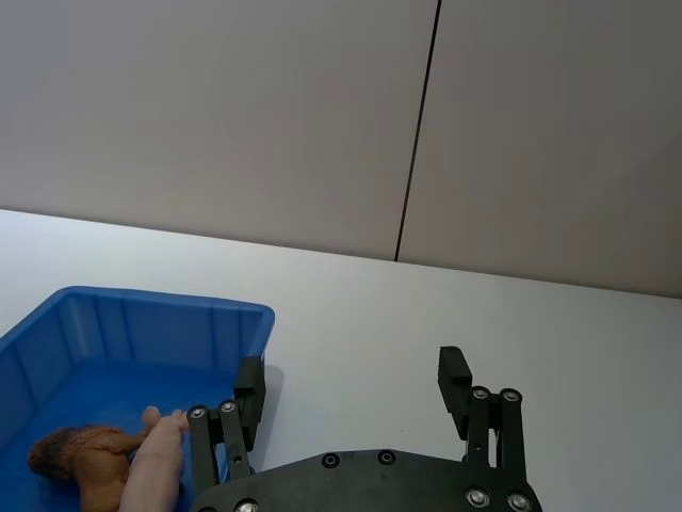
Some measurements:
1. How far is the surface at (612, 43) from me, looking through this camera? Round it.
Estimated at 17 inches.
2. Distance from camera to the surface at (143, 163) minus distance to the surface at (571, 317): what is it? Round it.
The surface at (143, 163) is farther by 3 inches.
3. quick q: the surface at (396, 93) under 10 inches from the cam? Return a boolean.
false
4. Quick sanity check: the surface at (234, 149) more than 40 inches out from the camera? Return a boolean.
false
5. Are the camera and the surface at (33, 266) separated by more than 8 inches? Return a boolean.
true
